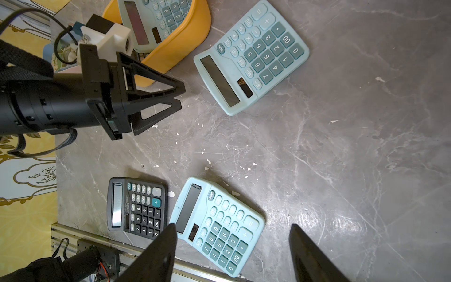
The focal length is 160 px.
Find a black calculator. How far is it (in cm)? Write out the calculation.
Position in the image: (137, 202)
Endpoints: (134, 233), (140, 179)
Size in the image = sqrt((140 - 134)**2 + (233 - 179)**2) = 54 px
Physical size ~ 12.1 cm
Depth = focal length * physical size / size in the image = 160 * 12.1 / 54 = 35.9 cm
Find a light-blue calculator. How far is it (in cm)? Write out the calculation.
Position in the image: (218, 224)
Endpoints: (178, 197), (252, 250)
Size in the image = sqrt((252 - 178)**2 + (250 - 197)**2) = 91 px
Physical size ~ 14.9 cm
Depth = focal length * physical size / size in the image = 160 * 14.9 / 91 = 26.2 cm
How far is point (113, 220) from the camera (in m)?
0.38
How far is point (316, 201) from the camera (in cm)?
23.4
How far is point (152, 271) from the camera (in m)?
0.07
